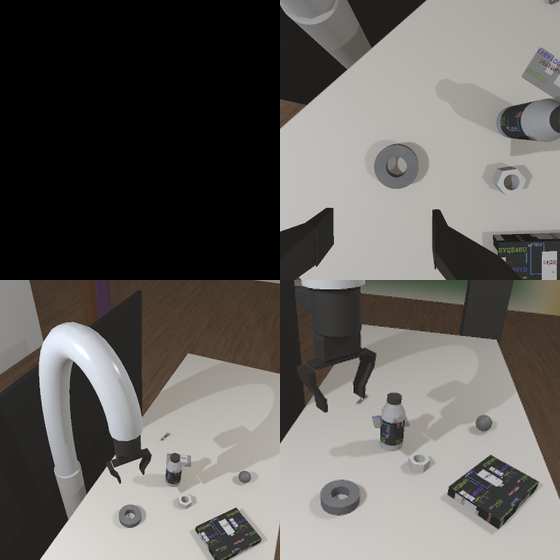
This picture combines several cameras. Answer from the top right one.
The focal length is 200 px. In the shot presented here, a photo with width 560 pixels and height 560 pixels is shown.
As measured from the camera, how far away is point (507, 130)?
292mm

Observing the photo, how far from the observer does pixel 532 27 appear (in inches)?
12.41

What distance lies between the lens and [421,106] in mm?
316

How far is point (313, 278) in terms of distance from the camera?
326 mm

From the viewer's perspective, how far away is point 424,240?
0.329m

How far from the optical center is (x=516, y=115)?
0.863 ft

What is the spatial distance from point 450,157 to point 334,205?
8.00 inches

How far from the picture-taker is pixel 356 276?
328 millimetres

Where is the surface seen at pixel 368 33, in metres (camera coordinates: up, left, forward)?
(0.439, 0.213, 0.817)

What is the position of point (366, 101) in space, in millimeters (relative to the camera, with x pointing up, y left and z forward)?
(61, 85, 312)

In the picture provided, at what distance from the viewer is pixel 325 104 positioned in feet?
1.016

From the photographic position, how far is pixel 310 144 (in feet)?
1.025

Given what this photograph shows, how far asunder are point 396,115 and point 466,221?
0.680 feet

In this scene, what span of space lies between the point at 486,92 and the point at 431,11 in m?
0.150

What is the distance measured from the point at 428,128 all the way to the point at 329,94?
165 mm

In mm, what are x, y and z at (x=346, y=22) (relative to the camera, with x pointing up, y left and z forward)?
(197, 123, 328)
